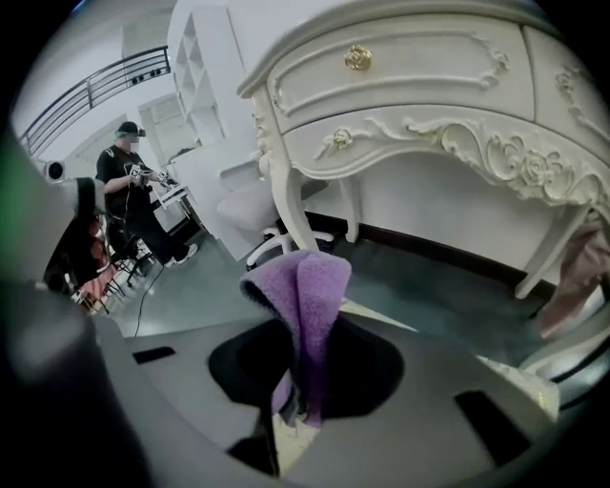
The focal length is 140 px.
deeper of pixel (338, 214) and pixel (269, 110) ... pixel (338, 214)
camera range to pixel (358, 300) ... 58.6 cm
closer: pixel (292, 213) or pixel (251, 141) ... pixel (292, 213)
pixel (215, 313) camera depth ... 70.3 cm
